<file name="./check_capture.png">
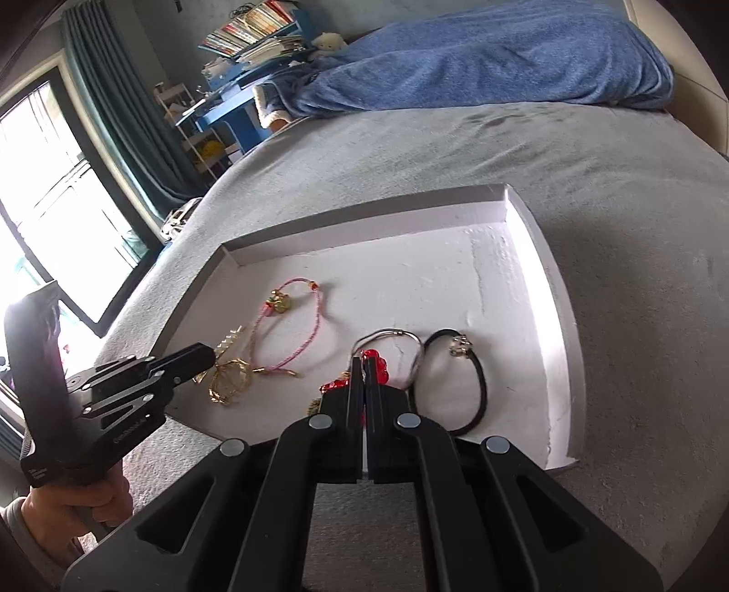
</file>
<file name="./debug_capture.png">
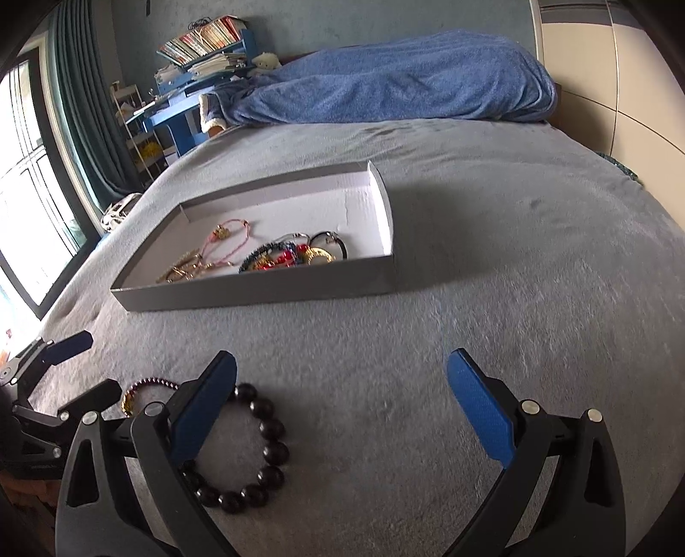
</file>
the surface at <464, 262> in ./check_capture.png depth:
18.7 cm
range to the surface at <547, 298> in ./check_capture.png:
12.4 cm
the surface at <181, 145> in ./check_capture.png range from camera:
149.8 cm
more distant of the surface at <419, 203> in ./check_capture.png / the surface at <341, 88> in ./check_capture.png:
the surface at <341, 88> in ./check_capture.png
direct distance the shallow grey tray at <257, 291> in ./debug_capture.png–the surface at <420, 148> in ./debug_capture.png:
42.1 cm
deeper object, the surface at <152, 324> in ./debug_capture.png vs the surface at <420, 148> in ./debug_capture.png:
the surface at <420, 148> in ./debug_capture.png
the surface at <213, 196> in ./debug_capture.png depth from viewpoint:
33.4 cm
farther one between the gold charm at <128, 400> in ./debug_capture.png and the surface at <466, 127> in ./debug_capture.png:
the surface at <466, 127> in ./debug_capture.png
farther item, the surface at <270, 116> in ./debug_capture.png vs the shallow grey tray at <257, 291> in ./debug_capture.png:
the surface at <270, 116> in ./debug_capture.png
